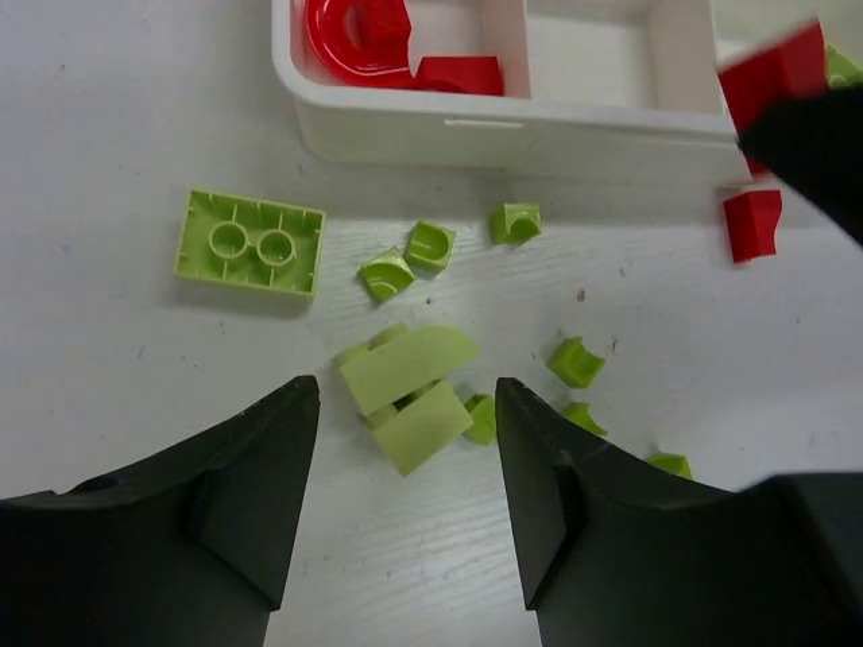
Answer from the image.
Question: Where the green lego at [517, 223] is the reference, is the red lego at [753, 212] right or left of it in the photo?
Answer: right

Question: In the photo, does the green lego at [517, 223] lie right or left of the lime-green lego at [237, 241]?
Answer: right

